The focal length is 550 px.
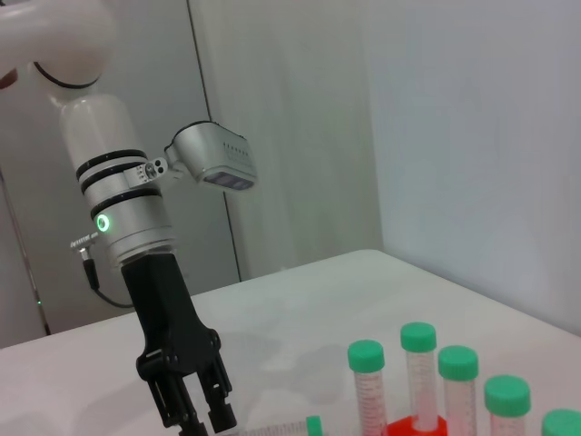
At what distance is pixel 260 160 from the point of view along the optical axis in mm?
1691

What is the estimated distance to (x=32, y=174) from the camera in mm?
1878

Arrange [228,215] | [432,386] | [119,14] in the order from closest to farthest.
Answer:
[432,386] < [119,14] < [228,215]

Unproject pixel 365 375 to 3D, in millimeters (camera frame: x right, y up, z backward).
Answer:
(40, -91, -321)

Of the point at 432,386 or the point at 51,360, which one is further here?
the point at 51,360

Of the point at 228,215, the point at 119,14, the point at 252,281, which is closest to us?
the point at 252,281

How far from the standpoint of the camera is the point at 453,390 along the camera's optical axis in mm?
305

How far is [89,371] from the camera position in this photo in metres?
0.60

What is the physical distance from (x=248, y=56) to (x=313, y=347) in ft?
3.78

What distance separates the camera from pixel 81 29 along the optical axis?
38.4 cm

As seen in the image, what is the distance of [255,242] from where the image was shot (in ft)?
6.39

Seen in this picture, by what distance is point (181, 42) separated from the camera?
6.349 ft

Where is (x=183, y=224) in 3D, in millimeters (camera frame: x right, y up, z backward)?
(-436, -21, -2127)

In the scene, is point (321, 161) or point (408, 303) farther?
point (321, 161)

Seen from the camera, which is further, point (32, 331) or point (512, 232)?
point (32, 331)

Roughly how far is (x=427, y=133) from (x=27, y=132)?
1528 millimetres

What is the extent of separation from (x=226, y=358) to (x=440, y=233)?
1.123ft

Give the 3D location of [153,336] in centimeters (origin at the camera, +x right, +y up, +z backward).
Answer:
(-10.2, -8.3, -39.4)

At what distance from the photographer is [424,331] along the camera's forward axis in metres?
0.33

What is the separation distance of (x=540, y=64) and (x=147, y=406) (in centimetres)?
50.8

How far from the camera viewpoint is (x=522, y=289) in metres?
0.64

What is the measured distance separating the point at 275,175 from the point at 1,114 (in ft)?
3.03

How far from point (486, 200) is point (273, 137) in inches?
37.67
